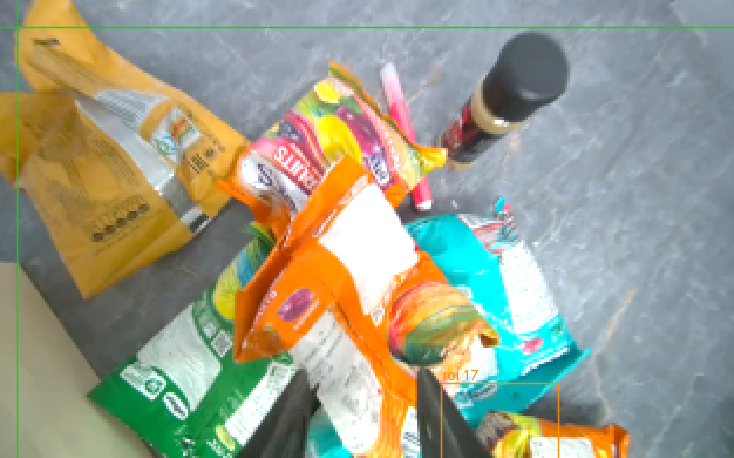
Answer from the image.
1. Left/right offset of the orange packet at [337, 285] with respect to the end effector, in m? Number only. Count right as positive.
-0.013
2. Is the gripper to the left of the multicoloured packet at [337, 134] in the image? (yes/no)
No.
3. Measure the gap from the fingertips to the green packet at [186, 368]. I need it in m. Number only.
0.149
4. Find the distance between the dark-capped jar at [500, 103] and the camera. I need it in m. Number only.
0.153
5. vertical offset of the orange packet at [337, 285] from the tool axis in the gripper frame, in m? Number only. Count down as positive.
-0.006
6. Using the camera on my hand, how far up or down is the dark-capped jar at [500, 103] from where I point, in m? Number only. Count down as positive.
-0.083
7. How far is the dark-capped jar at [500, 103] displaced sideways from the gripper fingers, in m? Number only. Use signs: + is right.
0.083
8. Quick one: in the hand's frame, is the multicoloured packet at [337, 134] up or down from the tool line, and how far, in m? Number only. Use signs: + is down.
-0.061
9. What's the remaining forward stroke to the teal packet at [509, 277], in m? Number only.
0.088
